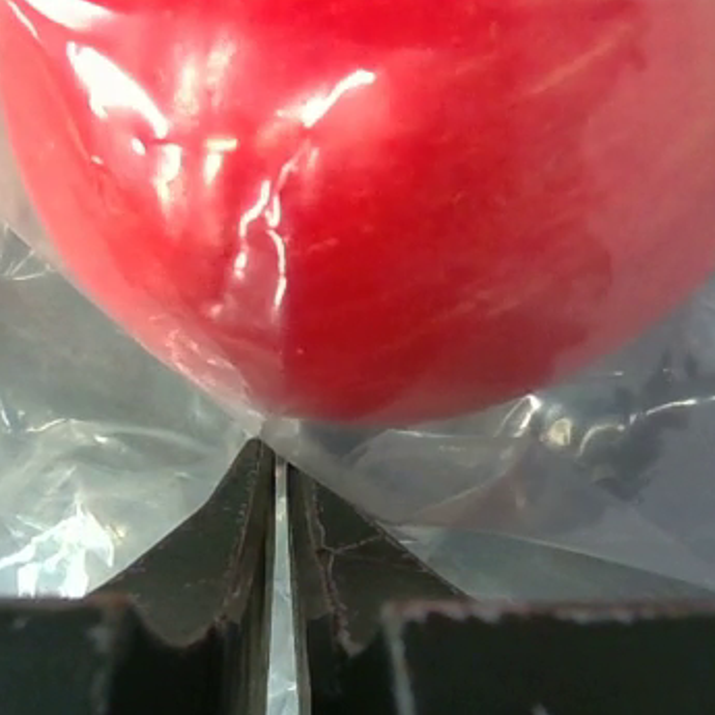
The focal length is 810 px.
Q1. Fingertips: closer than 0.057 m to the red fake fruit?
A1. no

